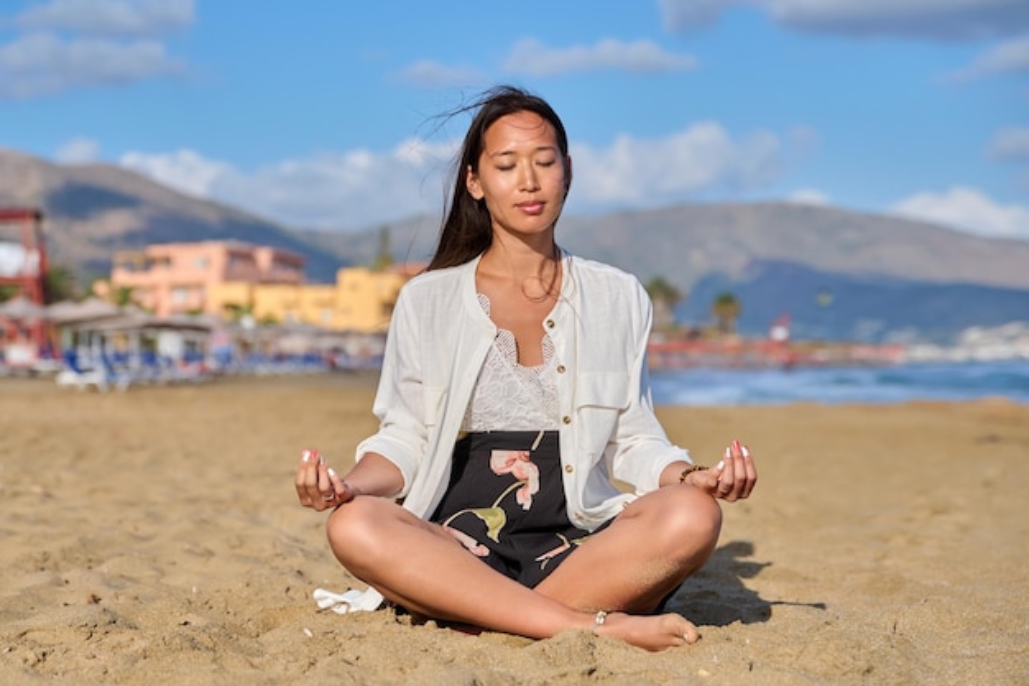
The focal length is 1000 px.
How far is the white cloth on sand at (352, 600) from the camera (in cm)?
268.4
